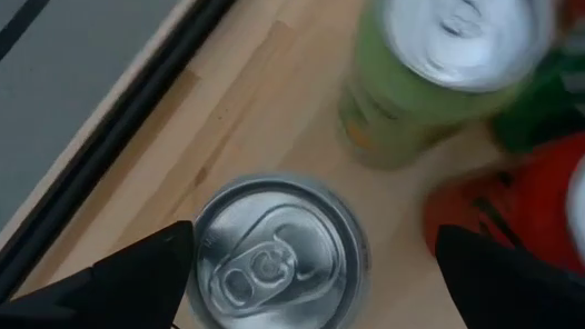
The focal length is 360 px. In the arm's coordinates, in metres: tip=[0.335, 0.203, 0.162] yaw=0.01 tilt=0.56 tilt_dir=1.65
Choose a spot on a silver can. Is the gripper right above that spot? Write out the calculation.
Silver can: pixel (278, 266)
Going straight down, the gripper lands at: (319, 242)
Error right in the picture ≈ -0.012 m
Error up in the picture ≈ -0.008 m
Picture right, in the arm's axes = (cos(yaw), sin(yaw)) = (cos(0.01), sin(0.01)) = (1.000, 0.010)
Picture up, in the arm's axes = (-sin(yaw), cos(yaw)) = (-0.010, 1.000)
Move = error right × picture right + error up × picture up = -0.012 × (1.000, 0.010) + (-0.008) × (-0.010, 1.000) = (-0.012, -0.008) m
Goal = tip + move = (0.335, 0.203) + (-0.012, -0.008) = (0.323, 0.195) m
Distance to move = √((-0.012)² + (-0.008)²) = 0.014 m
Lined up (within 0.02 m)? 0.014 < 0.02, so yes
